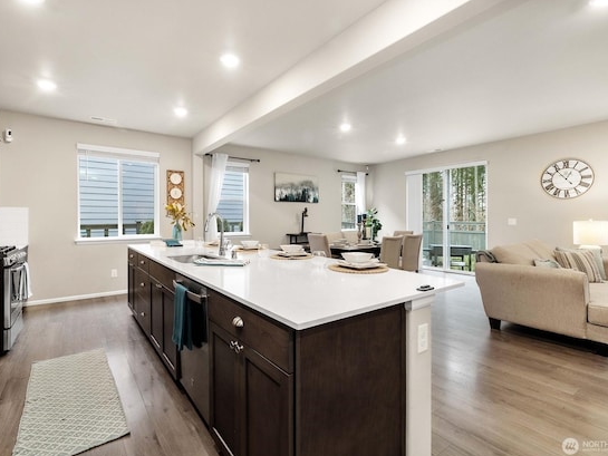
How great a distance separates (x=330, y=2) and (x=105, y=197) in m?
4.33

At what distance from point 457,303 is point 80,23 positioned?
5.10 meters

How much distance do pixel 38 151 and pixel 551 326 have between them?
6.36 m

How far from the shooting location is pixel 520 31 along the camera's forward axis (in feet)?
8.40

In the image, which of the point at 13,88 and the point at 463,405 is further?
the point at 13,88

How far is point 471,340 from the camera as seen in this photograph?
10.5ft

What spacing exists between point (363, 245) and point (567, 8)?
3.72 metres

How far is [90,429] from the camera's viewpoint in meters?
1.77

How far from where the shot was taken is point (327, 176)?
25.1 ft

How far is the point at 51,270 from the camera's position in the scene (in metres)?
4.35

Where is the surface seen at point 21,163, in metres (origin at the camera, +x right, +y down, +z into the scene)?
(-3.79, -0.87, 4.12)

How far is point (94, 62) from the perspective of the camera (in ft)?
9.53

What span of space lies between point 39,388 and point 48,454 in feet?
2.69

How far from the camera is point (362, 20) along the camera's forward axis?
2359mm

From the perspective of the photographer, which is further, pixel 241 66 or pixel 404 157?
pixel 404 157

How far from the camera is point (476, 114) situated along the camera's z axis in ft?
14.9

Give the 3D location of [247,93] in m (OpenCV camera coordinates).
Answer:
(-0.67, -1.56, 3.69)

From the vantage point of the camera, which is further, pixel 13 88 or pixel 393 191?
pixel 393 191

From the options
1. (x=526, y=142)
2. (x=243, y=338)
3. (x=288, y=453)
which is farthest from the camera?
(x=526, y=142)

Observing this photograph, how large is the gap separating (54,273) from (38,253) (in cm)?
34

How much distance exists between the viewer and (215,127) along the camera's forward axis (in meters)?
4.69

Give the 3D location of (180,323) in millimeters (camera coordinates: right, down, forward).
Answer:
(-684, 528, 1733)

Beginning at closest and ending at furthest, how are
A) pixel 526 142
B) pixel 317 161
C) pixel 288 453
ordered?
1. pixel 288 453
2. pixel 526 142
3. pixel 317 161
